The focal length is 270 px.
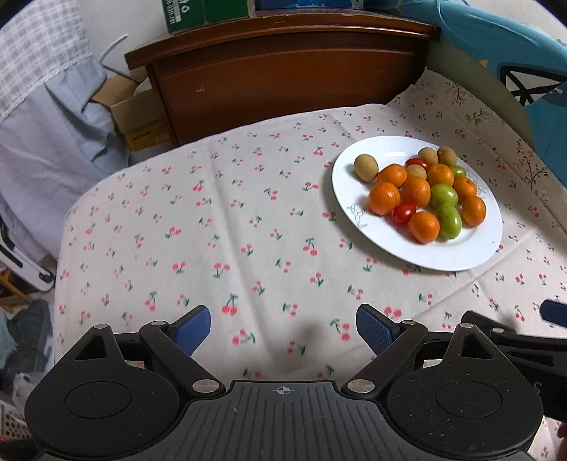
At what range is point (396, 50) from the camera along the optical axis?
32.0cm

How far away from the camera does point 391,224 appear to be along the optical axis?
0.24m

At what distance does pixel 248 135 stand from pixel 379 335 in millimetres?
323

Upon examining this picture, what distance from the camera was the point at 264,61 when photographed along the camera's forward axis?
321mm

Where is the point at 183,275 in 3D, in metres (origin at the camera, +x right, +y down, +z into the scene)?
(-0.093, 0.028, 0.230)

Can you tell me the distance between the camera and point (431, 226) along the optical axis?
0.21 metres

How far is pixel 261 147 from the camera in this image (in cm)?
33.1

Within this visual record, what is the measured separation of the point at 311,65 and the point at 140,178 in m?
0.30

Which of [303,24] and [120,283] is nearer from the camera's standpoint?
[120,283]

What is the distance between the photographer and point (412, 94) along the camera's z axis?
14.32 inches

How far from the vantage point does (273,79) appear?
1.146 ft

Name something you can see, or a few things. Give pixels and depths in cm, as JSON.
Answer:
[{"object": "cherry-print cloth", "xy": [219, 227], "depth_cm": 25.9}]

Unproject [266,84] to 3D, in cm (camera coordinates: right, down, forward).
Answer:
(-2.6, -24.7, 35.4)

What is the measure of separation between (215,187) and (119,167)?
1.301 ft

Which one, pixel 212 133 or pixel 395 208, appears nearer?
pixel 395 208

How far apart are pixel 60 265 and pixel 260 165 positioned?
290mm

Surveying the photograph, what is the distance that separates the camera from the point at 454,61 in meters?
0.28

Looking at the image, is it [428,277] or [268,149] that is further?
[268,149]
